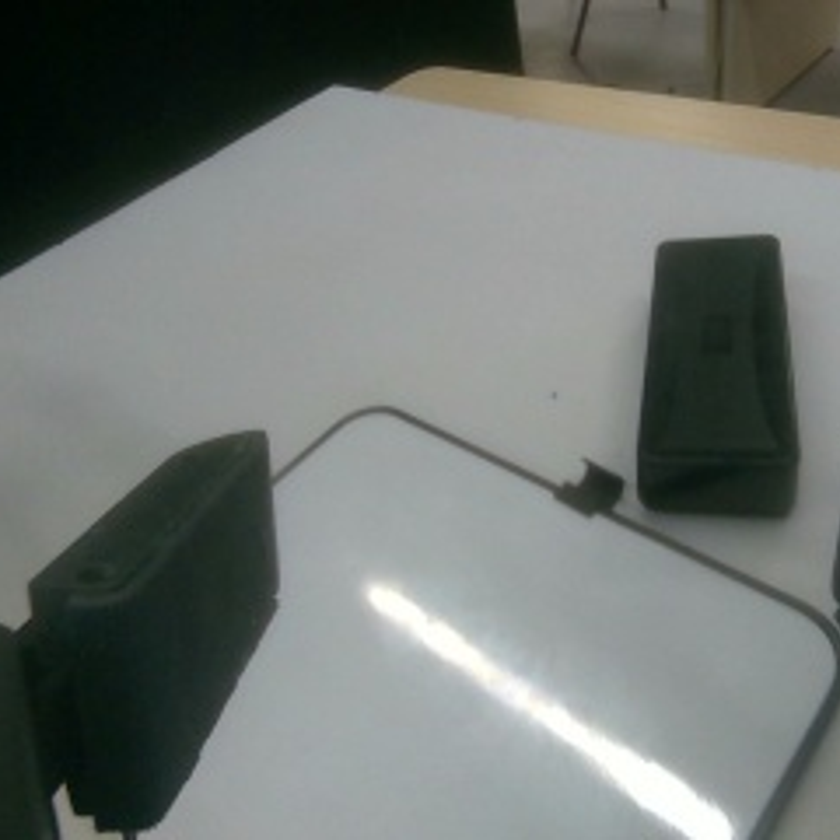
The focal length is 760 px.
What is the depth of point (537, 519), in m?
0.261
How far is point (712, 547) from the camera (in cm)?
24.6
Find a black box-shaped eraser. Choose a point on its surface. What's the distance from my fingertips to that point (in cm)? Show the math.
Where the fingertips would meet: pixel (545, 464), depth ≈ 11.2 cm
Black box-shaped eraser: pixel (715, 442), depth ≈ 24.1 cm
Ahead = object depth - fingertip depth = 24.1 - 11.2 = 12.9 cm
Right of the fingertips ≈ 6.4 cm
Down from the fingertips ≈ 0.1 cm
Total distance = √(ahead² + right² + down²) = √(12.9² + 6.4² + 0.1²) = 14.4 cm
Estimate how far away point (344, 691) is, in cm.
22.8
